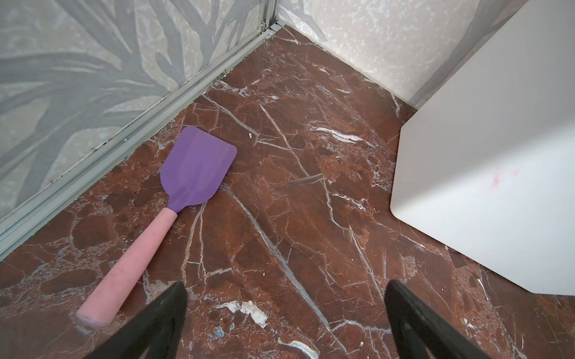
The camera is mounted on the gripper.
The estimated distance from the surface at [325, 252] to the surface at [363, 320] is 3in.
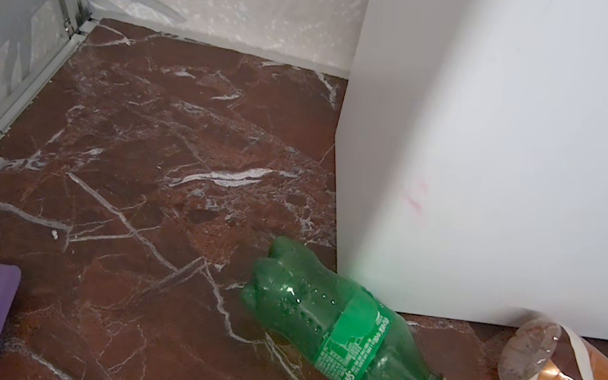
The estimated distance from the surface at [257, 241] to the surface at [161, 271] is 3in.
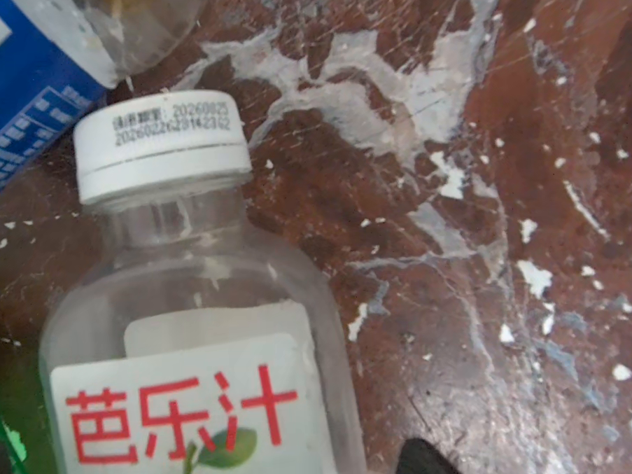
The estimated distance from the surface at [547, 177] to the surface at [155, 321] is 4in.
